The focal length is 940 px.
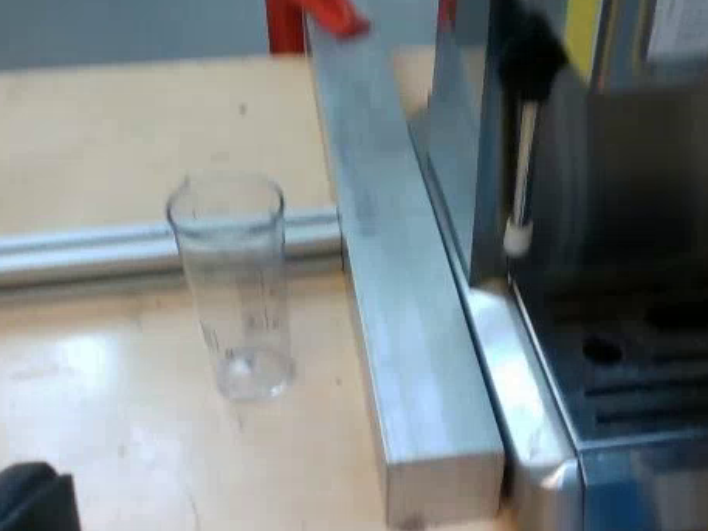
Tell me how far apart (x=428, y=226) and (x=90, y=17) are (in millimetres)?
664

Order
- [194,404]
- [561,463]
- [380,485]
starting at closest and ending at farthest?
[561,463]
[380,485]
[194,404]

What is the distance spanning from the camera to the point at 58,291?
0.539 metres

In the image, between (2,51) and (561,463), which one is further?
(2,51)

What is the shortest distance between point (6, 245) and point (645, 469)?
367 millimetres

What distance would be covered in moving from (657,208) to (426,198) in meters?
0.133

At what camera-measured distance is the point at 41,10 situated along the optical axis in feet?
3.382

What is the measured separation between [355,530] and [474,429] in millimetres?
74

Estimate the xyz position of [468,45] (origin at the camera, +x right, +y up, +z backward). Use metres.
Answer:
(0.053, 0.100, -0.434)

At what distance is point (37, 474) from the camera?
0.111 m

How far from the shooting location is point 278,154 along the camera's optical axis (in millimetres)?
656

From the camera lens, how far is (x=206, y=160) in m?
0.652

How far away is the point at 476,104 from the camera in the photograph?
421 mm

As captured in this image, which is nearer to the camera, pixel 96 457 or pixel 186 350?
pixel 96 457

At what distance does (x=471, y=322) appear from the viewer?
448 millimetres

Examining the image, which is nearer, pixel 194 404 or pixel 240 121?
pixel 194 404

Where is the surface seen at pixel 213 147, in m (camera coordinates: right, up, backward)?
(-0.098, 0.081, -0.664)

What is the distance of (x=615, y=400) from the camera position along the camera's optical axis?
400 millimetres

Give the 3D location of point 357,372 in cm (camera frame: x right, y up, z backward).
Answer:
(0.2, -5.6, -49.2)

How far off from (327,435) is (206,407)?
0.213ft

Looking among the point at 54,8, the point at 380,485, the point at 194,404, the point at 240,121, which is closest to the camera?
the point at 380,485

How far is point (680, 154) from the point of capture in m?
0.430

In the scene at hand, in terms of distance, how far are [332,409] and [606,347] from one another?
0.140 metres
